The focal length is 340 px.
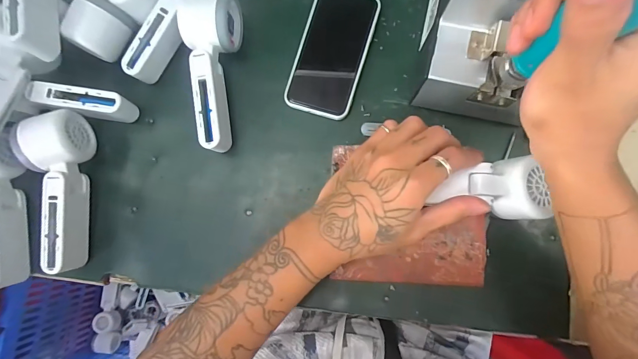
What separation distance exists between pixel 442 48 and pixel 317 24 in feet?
0.49

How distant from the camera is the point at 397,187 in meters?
0.26

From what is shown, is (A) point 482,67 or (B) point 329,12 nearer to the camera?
(A) point 482,67

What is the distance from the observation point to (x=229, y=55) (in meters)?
0.38

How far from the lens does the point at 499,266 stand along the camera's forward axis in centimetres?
36.8

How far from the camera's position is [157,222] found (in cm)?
38.1

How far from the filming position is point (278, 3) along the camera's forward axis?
39.1cm

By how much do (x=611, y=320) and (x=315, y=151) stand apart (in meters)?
0.28

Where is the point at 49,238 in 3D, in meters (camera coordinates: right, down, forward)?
(-0.269, 0.058, 0.340)

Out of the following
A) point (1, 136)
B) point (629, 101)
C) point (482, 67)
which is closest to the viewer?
point (629, 101)

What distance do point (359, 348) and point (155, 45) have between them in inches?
17.89

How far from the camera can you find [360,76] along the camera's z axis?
0.38 m

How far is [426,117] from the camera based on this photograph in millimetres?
374

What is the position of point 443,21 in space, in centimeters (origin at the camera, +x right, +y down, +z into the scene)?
(10.9, -13.9, 29.9)

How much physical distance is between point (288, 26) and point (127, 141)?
0.23 m

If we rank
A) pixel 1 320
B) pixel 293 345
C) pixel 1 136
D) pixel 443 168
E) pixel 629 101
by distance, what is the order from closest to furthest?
pixel 629 101 → pixel 443 168 → pixel 1 136 → pixel 293 345 → pixel 1 320

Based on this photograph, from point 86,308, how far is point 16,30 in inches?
34.42

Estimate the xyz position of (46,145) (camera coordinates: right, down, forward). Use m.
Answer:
(-0.270, -0.034, 0.338)

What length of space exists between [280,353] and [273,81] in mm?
367

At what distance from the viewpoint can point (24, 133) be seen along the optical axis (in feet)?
1.12

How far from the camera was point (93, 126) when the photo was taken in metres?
0.38

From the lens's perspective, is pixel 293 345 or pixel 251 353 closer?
pixel 251 353

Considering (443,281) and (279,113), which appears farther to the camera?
(279,113)
